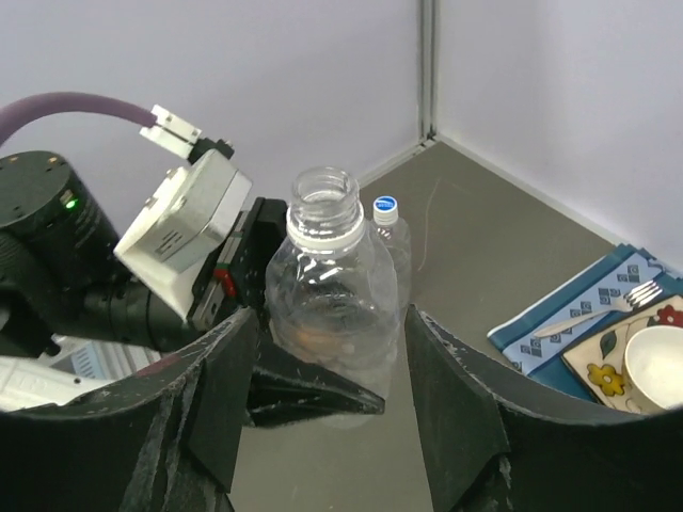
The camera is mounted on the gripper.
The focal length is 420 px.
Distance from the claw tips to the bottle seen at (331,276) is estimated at 31 millimeters.
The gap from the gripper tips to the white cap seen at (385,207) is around 388 millimeters.
